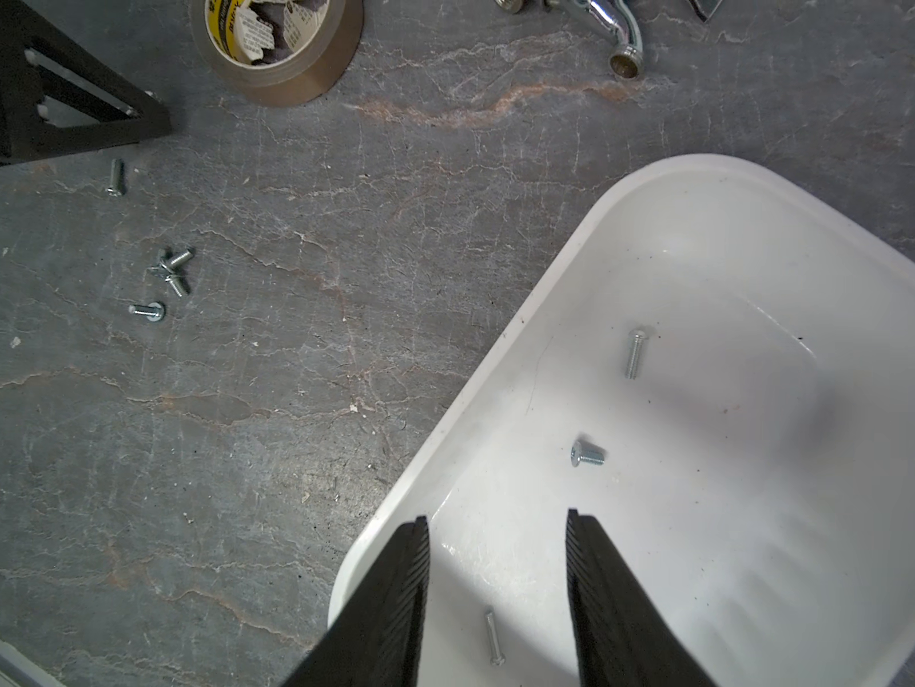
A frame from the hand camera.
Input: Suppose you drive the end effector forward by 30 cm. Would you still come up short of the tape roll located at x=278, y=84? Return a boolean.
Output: False
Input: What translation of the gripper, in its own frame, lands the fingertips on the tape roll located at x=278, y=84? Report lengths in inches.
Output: The hand-frame displacement from the fingertips to the tape roll located at x=278, y=84 is 5.1 in to the left, 4.2 in up and 7.7 in forward.
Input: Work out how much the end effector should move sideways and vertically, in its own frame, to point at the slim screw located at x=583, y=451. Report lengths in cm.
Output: It's 4.3 cm to the right and 5.2 cm down in the gripper's frame.
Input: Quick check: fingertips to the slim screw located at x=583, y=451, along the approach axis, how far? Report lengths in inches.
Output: Looks like 3.5 in.
